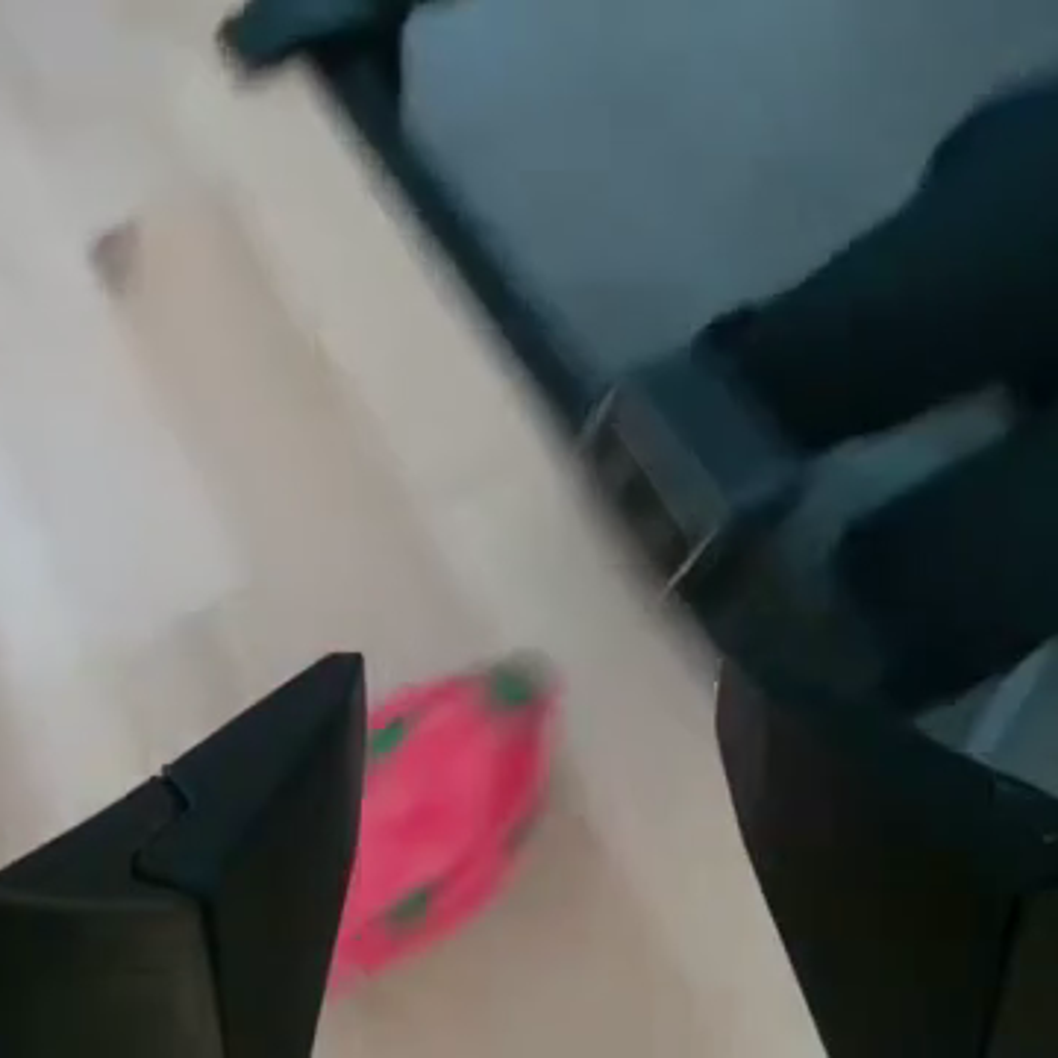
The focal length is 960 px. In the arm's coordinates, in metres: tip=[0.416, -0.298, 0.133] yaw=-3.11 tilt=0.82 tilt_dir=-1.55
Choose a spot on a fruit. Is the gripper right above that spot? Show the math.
Fruit: pixel (442, 809)
Spot straight below the gripper: (509, 837)
Error right in the image ≈ -0.013 m
Error up in the image ≈ 0.004 m
Image right, in the arm's axes = (cos(yaw), sin(yaw)) = (cos(-3.11), sin(-3.11)) = (-1.000, -0.032)
Image up, in the arm's axes = (-sin(yaw), cos(yaw)) = (0.032, -1.000)
Move = error right * image right + error up * image up = -0.013 * (-1.000, -0.032) + 0.004 * (0.032, -1.000) = (0.013, -0.004) m
Goal = tip + move = (0.416, -0.298) + (0.013, -0.004) = (0.429, -0.302) m
Distance to move = sqrt(0.013^2 + (-0.004)^2) = 0.014 m
Lined up (within 0.02 m)? 0.014 < 0.02, so yes
